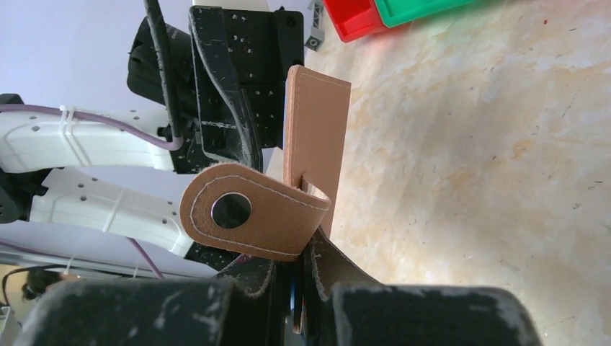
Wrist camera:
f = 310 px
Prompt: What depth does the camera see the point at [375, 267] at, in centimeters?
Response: 30.4 cm.

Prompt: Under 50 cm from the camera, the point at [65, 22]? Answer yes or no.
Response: No.

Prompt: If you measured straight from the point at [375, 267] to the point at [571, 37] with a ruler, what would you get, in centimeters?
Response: 23.0 cm.

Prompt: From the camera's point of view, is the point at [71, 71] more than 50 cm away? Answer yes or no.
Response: Yes.

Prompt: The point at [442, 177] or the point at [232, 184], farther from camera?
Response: The point at [442, 177].

